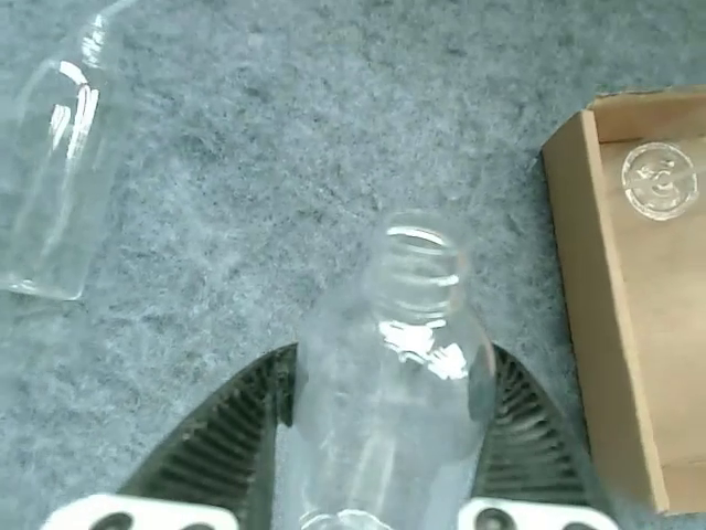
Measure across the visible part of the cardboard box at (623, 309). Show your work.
True size ≈ 15.8 cm
Edge pixels: (623, 93), (623, 498)
Size in the image = 498 - 93 = 405 px
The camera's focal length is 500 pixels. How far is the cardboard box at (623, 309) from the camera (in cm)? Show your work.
Distance = focal length * true size / size in the image = 500 * 15.8 / 405 = 19.5 cm
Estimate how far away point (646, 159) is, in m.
0.235
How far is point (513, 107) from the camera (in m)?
0.235
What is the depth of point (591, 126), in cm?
19.1
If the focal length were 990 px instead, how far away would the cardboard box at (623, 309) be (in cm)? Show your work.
Distance = focal length * true size / size in the image = 990 * 15.8 / 405 = 38.6 cm
